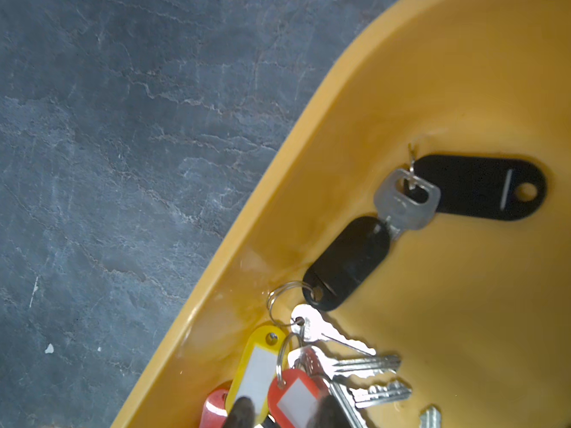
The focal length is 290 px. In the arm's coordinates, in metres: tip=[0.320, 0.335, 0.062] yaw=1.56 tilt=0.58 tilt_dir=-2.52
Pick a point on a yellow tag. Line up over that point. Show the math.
Yellow tag: pixel (258, 361)
Spot straight below the gripper: (322, 353)
Error right in the image ≈ -0.032 m
Error up in the image ≈ -0.006 m
Image right, in the arm's axes = (cos(yaw), sin(yaw)) = (cos(1.56), sin(1.56)) = (0.011, 1.000)
Image up, in the arm's axes = (-sin(yaw), cos(yaw)) = (-1.000, 0.011)
Move = error right × image right + error up × image up = -0.032 × (0.011, 1.000) + (-0.006) × (-1.000, 0.011) = (0.006, -0.032) m
Goal = tip + move = (0.320, 0.335) + (0.006, -0.032) = (0.326, 0.303) m
Distance to move = √(0.006² + (-0.032)²) = 0.033 m
Lined up before the move (within 0.02 m)? 0.033 ≥ 0.02, so no
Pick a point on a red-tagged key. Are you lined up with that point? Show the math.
Red-tagged key: pixel (295, 398)
Spot straight below the gripper: (322, 353)
Error right in the image ≈ -0.008 m
Error up in the image ≈ -0.015 m
Image right, in the arm's axes = (cos(yaw), sin(yaw)) = (cos(1.56), sin(1.56)) = (0.011, 1.000)
Image up, in the arm's axes = (-sin(yaw), cos(yaw)) = (-1.000, 0.011)
Move = error right × image right + error up × image up = -0.008 × (0.011, 1.000) + (-0.015) × (-1.000, 0.011) = (0.015, -0.008) m
Goal = tip + move = (0.320, 0.335) + (0.015, -0.008) = (0.335, 0.327) m
Distance to move = √(0.015² + (-0.008)²) = 0.017 m
Lined up (within 0.02 m)? 0.017 < 0.02, so yes
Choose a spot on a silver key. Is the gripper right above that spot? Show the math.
Silver key: pixel (407, 214)
Spot straight below the gripper: (322, 353)
Error right in the image ≈ 0.037 m
Error up in the image ≈ 0.061 m
Image right, in the arm's axes = (cos(yaw), sin(yaw)) = (cos(1.56), sin(1.56)) = (0.011, 1.000)
Image up, in the arm's axes = (-sin(yaw), cos(yaw)) = (-1.000, 0.011)
Move = error right × image right + error up × image up = 0.037 × (0.011, 1.000) + 0.061 × (-1.000, 0.011) = (-0.061, 0.038) m
Goal = tip + move = (0.320, 0.335) + (-0.061, 0.038) = (0.259, 0.373) m
Distance to move = √((-0.061)² + 0.038²) = 0.072 m
Lined up (within 0.02 m)? 0.072 ≥ 0.02, so no
